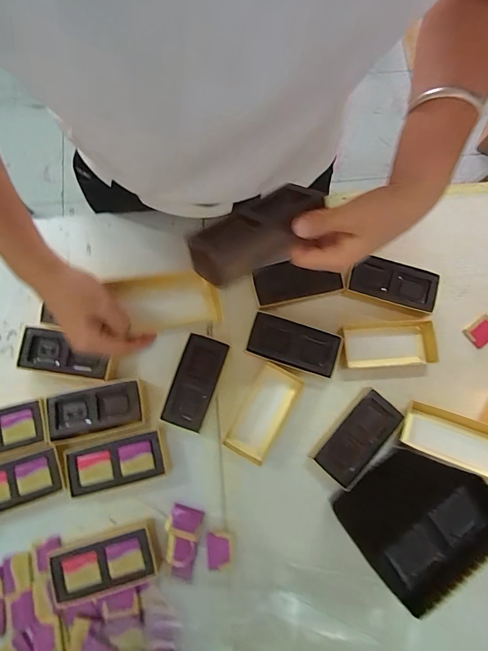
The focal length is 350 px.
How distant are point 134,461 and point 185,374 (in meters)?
0.12

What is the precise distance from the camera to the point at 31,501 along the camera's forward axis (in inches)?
16.42

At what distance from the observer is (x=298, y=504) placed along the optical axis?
1.429 ft

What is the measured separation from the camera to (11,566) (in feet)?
1.38

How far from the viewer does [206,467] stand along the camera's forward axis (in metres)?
0.44

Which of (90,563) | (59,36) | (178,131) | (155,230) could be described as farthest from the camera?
(155,230)

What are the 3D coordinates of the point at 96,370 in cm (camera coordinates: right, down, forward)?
(-18.2, 5.5, 43.9)

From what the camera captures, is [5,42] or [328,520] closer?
[5,42]

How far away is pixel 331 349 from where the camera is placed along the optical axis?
440 millimetres

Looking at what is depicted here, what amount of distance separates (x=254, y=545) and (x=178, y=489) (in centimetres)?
11.2

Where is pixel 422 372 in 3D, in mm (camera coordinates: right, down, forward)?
(239, 63, 475)

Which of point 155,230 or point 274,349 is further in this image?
point 155,230

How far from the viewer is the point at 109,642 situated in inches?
15.88

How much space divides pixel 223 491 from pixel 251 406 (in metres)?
0.11

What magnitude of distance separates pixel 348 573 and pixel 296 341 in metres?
0.27

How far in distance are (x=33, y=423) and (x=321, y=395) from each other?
14.04 inches

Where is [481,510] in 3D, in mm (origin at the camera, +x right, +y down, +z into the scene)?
(201, 156, 300)

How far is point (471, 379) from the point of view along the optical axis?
1.551 feet

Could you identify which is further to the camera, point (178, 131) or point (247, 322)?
point (247, 322)

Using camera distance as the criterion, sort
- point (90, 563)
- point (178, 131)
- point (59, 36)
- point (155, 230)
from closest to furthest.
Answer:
point (59, 36) → point (178, 131) → point (90, 563) → point (155, 230)

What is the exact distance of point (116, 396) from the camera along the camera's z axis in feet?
1.42

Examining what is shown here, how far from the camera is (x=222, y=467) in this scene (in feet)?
1.46

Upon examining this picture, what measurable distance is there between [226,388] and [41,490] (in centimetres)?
24.5
